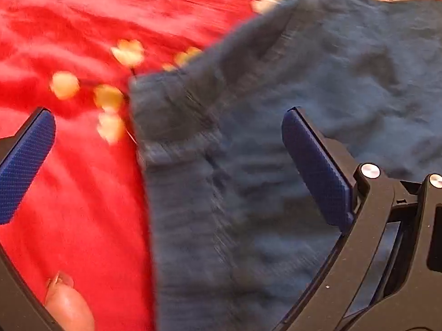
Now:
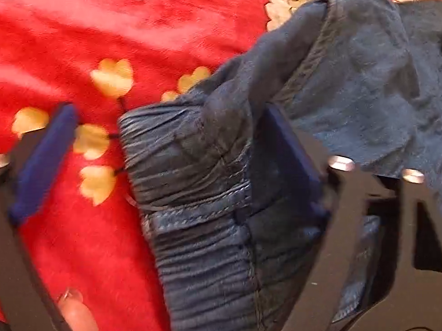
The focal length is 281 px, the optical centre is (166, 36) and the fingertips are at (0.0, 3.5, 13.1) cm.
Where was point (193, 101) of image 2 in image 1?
[182, 71]
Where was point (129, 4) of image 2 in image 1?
[142, 1]
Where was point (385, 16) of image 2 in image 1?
[360, 10]
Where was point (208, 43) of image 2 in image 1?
[201, 30]
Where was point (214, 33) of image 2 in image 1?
[207, 23]
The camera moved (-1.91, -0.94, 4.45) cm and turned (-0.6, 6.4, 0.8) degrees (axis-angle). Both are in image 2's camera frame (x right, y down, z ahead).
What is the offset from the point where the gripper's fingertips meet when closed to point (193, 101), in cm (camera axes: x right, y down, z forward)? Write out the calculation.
Same point in image 1: (182, 71)
Lens distortion: small
Without the rotation = (182, 71) rotated by (0.6, -6.4, -0.8) degrees = (151, 68)
Parallax in x = 151 - 193 = -42 px
Pixels from centre = 151 - 166 = -15 px
Depth = (focal length × move right - pixels from centre × move ahead) / parallax = (281 × (-1.91) - (-15) × 4.45) / (-42) = (-536.71 - (-66.75)) / (-42) = -469.96 / (-42) = 11.2 cm
Right of the camera = (x - centre x) × depth / focal length = (193 - 166) × 11.2 / 281 = 1.1 cm
Down from the camera = (y - centre y) × depth / focal length = (101 - 36) × 11.2 / 281 = 2.6 cm
Offset = (right, down, depth) - fingertips = (1.1, 2.6, 11.2) - (0.0, 3.5, 13.1) = (1.1, -0.9, -1.9) cm
Would closing now pinch that exact spot? maybe
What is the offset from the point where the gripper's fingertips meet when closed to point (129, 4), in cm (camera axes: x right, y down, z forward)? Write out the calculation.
Same point in image 1: (142, 1)
Lens distortion: small
Without the rotation = (142, 1) rotated by (0.6, -6.4, -0.8) degrees = (109, -2)
Parallax in x = 109 - 129 = -20 px
Pixels from centre = 109 - 166 = -57 px
Depth = (focal length × move right - pixels from centre × move ahead) / parallax = (281 × (-1.91) - (-57) × 4.45) / (-20) = (-536.71 - (-253.65)) / (-20) = -283.06 / (-20) = 14.2 cm
Right of the camera = (x - centre x) × depth / focal length = (129 - 166) × 14.2 / 281 = -1.9 cm
Down from the camera = (y - centre y) × depth / focal length = (4 - 36) × 14.2 / 281 = -1.6 cm
Offset = (right, down, depth) - fingertips = (-1.9, -1.6, 14.2) - (0.0, 3.5, 13.1) = (-1.9, -5.1, 1.1) cm
Would closing now pinch that exact spot? no
